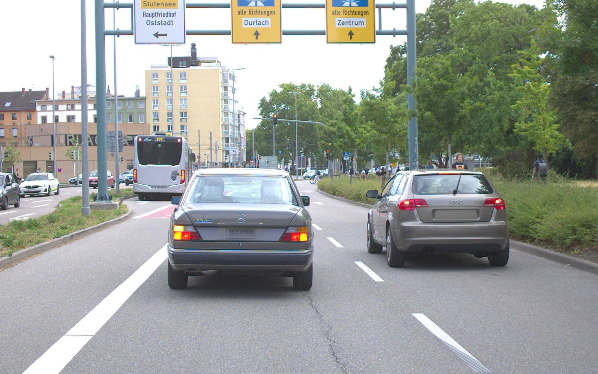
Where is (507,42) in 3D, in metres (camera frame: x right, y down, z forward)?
(13.04, -8.63, 66.13)

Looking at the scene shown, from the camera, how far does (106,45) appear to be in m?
35.9

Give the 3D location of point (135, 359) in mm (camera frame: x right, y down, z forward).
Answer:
(-1243, 1348, 8236)

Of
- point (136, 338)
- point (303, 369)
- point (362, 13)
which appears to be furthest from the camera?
point (362, 13)

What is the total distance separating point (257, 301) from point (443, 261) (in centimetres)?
581

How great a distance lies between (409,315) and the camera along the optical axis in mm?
10703

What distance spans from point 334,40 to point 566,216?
1980 centimetres

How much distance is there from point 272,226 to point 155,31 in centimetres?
2575

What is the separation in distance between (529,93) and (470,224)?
50.0m

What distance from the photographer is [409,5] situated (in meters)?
37.1

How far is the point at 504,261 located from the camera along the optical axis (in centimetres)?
1552

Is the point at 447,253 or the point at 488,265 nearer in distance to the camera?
the point at 447,253

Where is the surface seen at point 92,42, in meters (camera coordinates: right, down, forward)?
(-5.88, -4.01, 30.73)

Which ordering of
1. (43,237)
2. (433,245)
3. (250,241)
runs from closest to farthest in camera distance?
1. (250,241)
2. (433,245)
3. (43,237)

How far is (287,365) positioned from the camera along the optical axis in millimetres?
8037

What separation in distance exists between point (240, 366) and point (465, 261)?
914 cm

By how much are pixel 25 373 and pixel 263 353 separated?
73.8 inches

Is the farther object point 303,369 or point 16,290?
point 16,290

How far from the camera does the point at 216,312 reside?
10.9m

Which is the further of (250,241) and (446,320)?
(250,241)

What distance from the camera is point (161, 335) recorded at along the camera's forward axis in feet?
30.3

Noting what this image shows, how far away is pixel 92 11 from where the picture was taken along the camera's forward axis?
30.7m

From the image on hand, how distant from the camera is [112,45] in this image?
3595 centimetres
